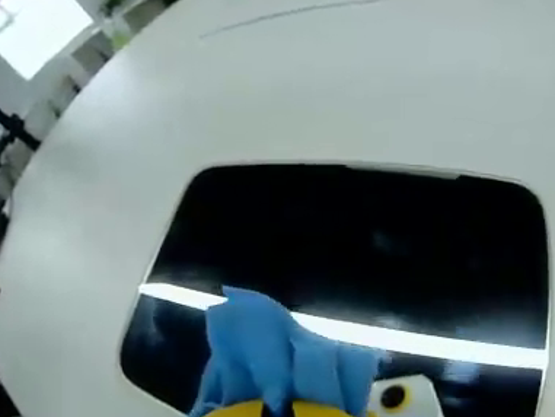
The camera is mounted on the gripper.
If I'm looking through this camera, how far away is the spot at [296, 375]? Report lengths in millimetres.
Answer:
100
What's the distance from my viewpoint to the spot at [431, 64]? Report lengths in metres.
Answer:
0.219
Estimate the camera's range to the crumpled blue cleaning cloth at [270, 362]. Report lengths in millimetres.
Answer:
106
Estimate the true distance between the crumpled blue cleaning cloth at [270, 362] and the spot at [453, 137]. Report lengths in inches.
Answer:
6.7
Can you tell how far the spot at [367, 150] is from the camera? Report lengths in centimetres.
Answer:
18.8
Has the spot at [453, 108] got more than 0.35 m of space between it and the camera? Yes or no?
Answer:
no
